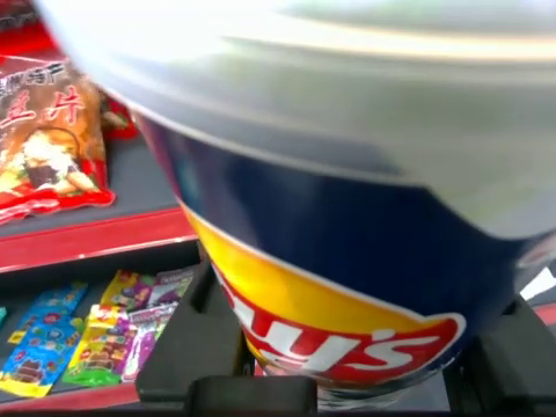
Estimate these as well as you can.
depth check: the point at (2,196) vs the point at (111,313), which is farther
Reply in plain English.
Probably the point at (111,313).
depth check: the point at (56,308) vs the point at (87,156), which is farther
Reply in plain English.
Probably the point at (56,308).
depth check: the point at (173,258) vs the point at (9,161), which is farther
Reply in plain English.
Probably the point at (173,258).
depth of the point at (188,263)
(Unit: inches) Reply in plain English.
About 36.5 inches.
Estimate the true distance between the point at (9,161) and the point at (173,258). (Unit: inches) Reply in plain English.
Straight line: 19.1 inches.
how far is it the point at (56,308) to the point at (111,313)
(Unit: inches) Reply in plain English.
I'd say 5.7 inches.
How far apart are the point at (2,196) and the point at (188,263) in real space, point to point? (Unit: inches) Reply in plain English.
About 19.4 inches.
